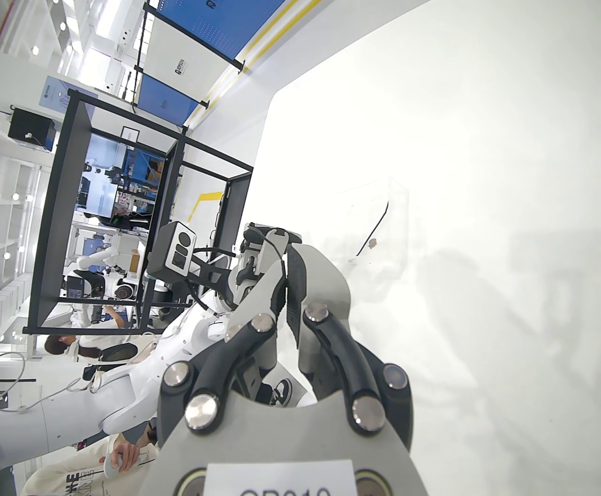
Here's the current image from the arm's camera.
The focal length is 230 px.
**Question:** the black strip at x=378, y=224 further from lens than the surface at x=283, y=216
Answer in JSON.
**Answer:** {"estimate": false}

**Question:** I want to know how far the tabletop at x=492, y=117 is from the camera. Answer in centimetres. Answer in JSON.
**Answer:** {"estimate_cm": 21.7}

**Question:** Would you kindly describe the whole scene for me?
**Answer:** A grey and black gripper reaches over a white surface that holds a thin dark strip and a small brownish bit. Another robot arm with a white body is visible to the left. The background is a bright indoor workspace with black frames, blue and white panels, and people near other equipment.

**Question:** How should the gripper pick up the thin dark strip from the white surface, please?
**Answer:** Line the fingertips up across the strip's narrow width and close them gently near its middle.

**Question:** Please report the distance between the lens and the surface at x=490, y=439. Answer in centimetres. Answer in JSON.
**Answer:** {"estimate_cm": 17.3}

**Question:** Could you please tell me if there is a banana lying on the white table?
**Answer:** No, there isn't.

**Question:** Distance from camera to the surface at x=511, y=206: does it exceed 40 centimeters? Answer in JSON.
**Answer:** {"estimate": false}

